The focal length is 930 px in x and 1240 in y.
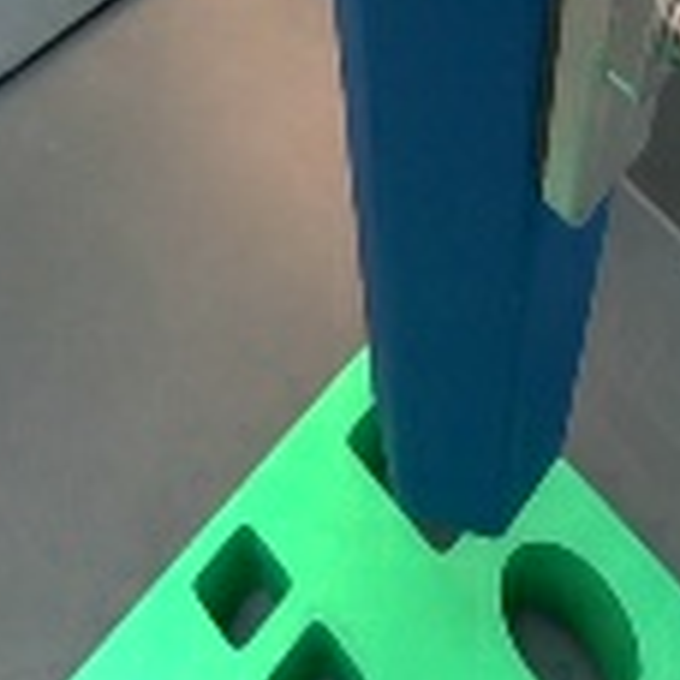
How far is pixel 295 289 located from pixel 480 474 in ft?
0.87

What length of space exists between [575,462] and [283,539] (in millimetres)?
140

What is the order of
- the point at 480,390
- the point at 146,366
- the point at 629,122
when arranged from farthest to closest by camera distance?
the point at 146,366
the point at 480,390
the point at 629,122

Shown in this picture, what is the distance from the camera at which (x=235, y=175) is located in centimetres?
48.1

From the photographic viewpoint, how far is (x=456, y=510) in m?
0.21

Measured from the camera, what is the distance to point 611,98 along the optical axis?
11.9 centimetres

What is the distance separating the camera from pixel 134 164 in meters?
0.49

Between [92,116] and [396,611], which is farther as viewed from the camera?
[92,116]

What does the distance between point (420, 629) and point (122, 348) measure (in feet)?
0.61

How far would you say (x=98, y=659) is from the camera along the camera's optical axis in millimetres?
334

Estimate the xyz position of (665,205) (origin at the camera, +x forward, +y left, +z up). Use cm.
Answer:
(45.7, -16.5, 5.1)

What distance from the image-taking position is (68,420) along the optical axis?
1.411 ft

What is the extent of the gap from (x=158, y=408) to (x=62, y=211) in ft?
0.34

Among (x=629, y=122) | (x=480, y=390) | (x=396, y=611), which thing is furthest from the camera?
(x=396, y=611)

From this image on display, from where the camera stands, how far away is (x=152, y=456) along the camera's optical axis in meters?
0.42

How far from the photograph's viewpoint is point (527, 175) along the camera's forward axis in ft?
0.45

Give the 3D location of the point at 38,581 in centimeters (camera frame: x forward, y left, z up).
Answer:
(40.1, 12.3, -7.4)

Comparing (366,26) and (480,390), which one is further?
(480,390)

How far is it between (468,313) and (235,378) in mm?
282

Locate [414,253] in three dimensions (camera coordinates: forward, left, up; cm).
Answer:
(15.5, -1.3, 1.1)

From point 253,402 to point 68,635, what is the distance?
104mm

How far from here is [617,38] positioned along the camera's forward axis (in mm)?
111

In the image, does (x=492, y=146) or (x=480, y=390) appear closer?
(x=492, y=146)
